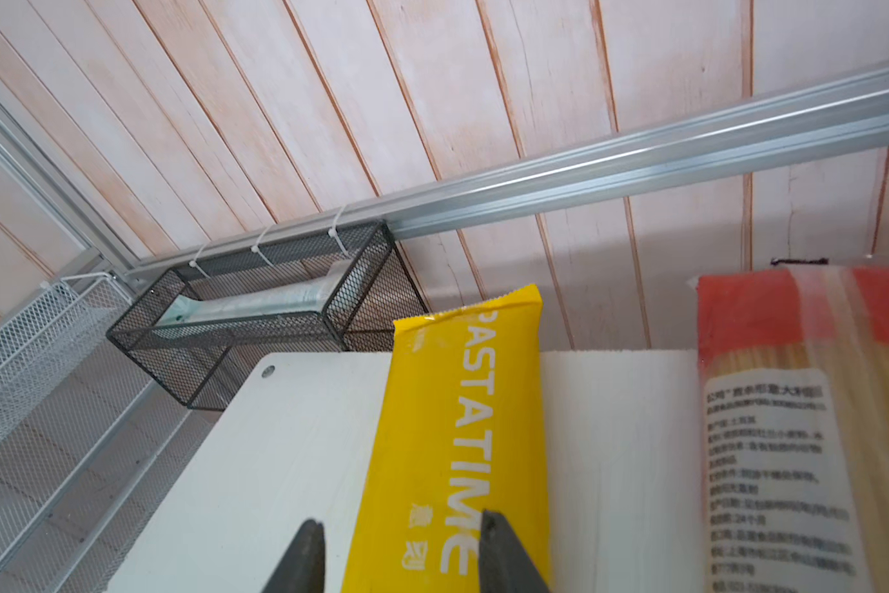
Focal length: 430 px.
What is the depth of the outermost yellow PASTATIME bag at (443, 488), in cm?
17.2
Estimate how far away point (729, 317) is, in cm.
16.8
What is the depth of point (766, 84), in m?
0.261
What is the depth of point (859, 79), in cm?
22.8
